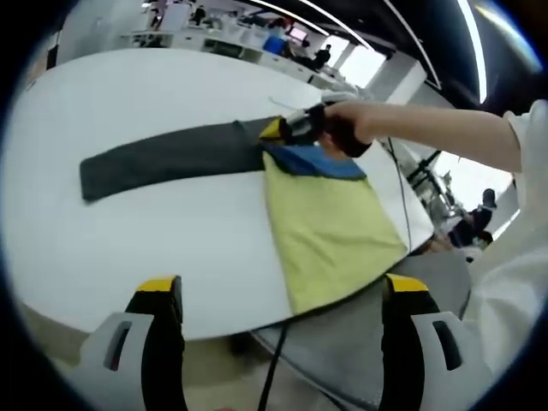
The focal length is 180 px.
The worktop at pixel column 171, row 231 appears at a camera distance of 0.18 meters.
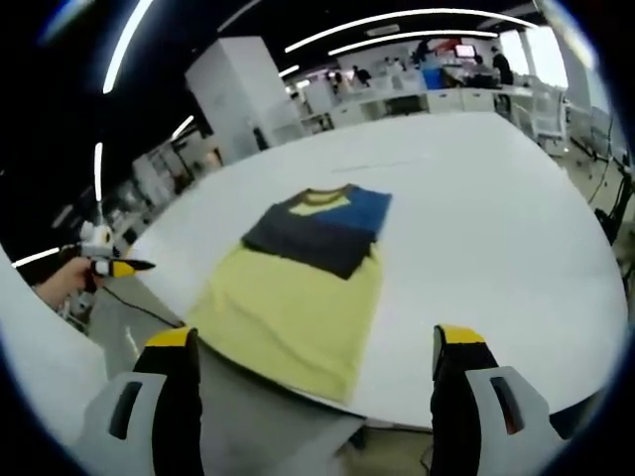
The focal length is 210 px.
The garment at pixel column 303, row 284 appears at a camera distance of 0.33 meters.
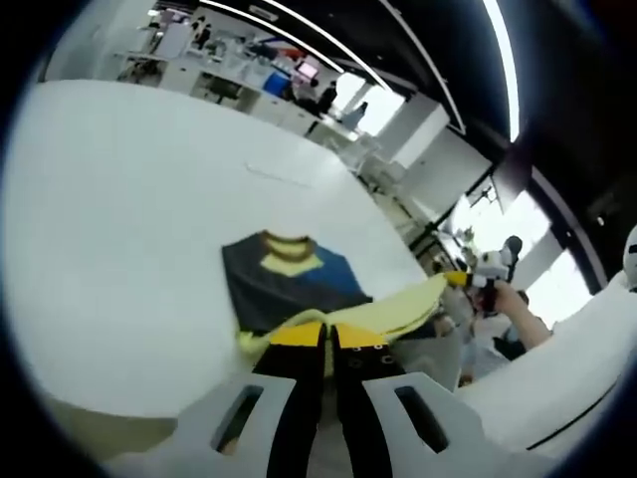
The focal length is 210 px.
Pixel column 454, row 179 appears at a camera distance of 4.18 meters.
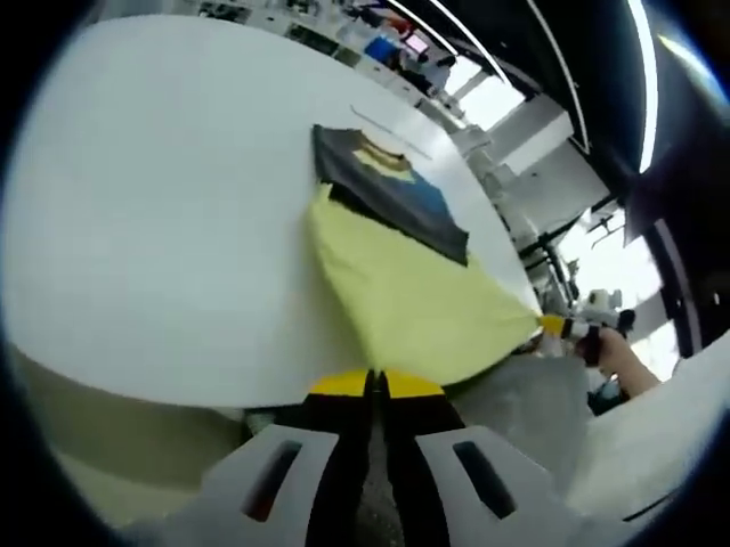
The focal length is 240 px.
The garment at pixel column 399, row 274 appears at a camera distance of 0.28 meters.
